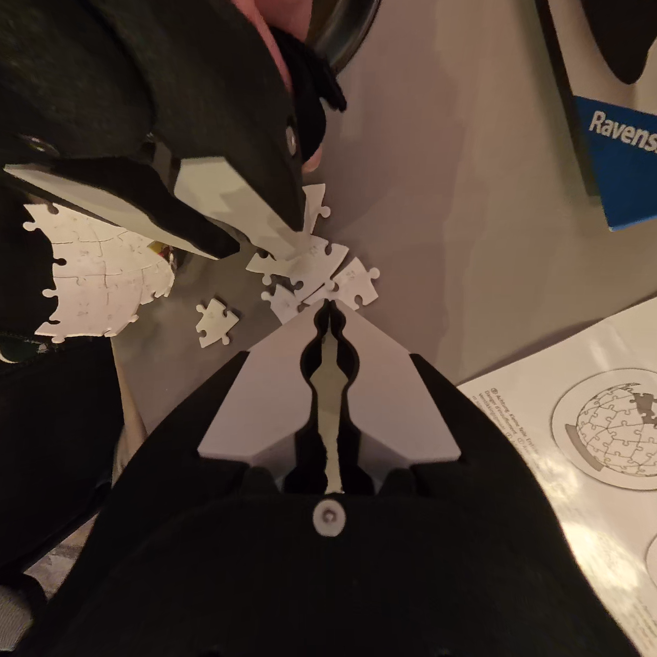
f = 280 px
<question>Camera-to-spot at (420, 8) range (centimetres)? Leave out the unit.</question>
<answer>11.7</answer>
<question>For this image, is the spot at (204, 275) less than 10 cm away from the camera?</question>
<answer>No</answer>
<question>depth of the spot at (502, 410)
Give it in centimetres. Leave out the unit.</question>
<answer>13.3</answer>
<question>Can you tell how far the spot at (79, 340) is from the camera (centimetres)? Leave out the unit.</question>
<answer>25.1</answer>
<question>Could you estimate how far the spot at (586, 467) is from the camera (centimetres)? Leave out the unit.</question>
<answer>12.3</answer>
